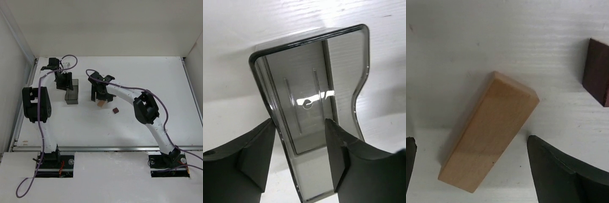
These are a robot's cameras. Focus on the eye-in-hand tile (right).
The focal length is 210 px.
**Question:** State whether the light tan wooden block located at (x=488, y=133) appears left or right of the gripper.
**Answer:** right

